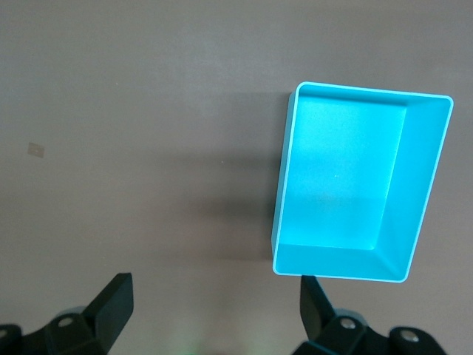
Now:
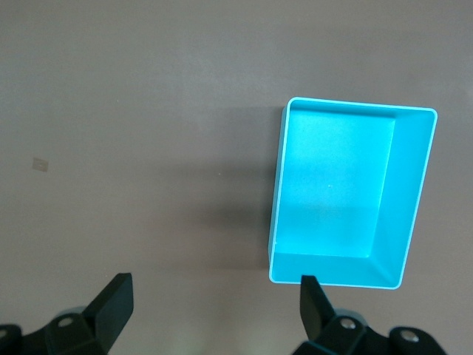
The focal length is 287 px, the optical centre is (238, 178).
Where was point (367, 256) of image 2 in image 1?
[372, 248]
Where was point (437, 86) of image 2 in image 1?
[452, 72]
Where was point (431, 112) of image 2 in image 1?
[447, 100]
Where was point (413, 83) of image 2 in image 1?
[427, 69]
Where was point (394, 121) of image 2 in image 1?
[405, 109]
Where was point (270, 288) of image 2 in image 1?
[273, 280]
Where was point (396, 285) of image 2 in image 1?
[402, 278]
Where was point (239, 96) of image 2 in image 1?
[244, 81]
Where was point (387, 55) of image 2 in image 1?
[401, 39]
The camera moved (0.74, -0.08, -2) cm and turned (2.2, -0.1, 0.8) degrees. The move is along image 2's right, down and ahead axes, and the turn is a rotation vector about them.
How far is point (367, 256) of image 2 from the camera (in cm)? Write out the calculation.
In image 1: (372, 248)
Lens distortion: small
Corrected for the turn = (372, 248) rotated by (-2.2, 0.1, -0.8) degrees = (375, 258)
Shift in x = 375 - 367 = 8 px, too small to triangulate
Estimated depth ≈ 60.3 cm
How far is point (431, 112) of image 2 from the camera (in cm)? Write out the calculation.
In image 1: (447, 100)
Lens distortion: small
Corrected for the turn = (447, 100) rotated by (-2.2, 0.1, -0.8) degrees = (445, 109)
Shift in x = 445 - 431 = 14 px
Pixels from centre = 445 - 238 = 207 px
Depth = (focal length · move right - pixels from centre · move ahead) / shift = (287 · 0.74 - 207 · (-2)) / 14 = (212.38 - (-414)) / 14 = 626.38 / 14 = 44.7 cm
